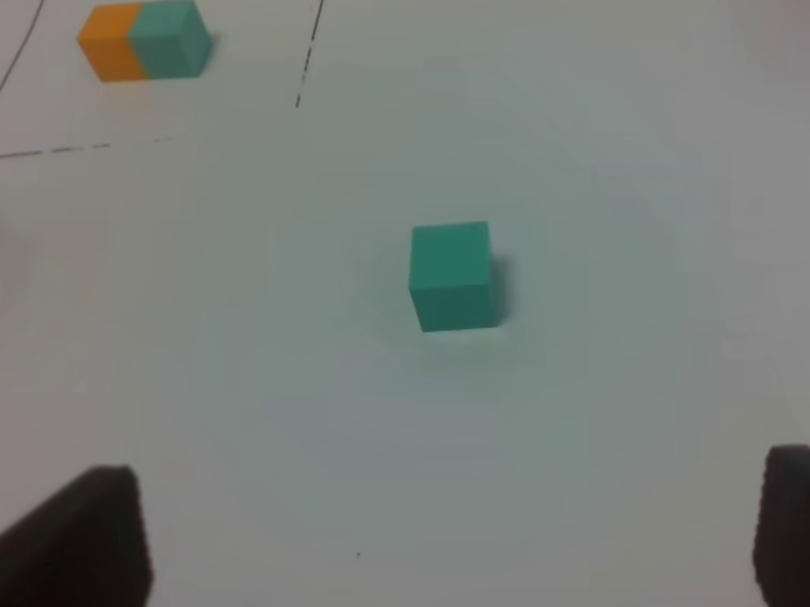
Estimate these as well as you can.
How far ahead along the tool axis is the teal cube @ (452, 275) from the TCP? Roughly is fine. 28 centimetres
